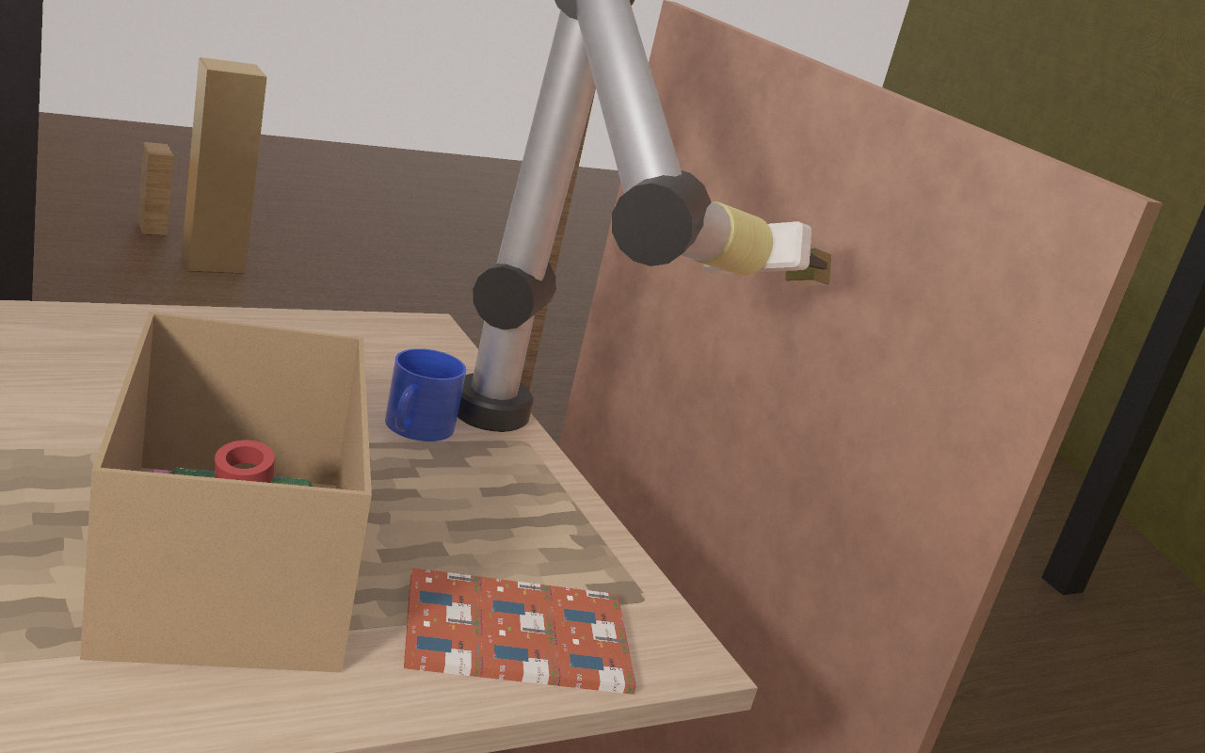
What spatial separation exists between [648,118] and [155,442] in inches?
22.72

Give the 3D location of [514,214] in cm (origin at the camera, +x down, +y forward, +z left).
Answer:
(-18.5, 135.4, 10.0)

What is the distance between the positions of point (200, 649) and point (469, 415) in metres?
0.539

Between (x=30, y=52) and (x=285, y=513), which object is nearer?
(x=285, y=513)

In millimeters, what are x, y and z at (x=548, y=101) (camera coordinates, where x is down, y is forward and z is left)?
(-300, 1296, 59)

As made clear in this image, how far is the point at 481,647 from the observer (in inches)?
40.72

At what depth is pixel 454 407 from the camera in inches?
54.20

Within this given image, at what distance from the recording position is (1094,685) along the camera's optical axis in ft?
9.126

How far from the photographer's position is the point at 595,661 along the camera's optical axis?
1.052 m

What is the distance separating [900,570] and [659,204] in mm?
493

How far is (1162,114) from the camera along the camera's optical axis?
3794 millimetres

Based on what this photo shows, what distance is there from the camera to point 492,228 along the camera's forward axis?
4.970 m

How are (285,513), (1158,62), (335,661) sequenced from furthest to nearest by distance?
1. (1158,62)
2. (335,661)
3. (285,513)

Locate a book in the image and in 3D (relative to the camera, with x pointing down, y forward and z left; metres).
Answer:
(517, 632), at (0.229, 1.065, 0.076)

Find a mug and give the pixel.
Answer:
(425, 396)

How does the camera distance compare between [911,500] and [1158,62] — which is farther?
[1158,62]

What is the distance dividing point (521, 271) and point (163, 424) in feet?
1.397

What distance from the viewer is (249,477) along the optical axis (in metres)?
1.023

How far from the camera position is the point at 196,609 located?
92.4 centimetres
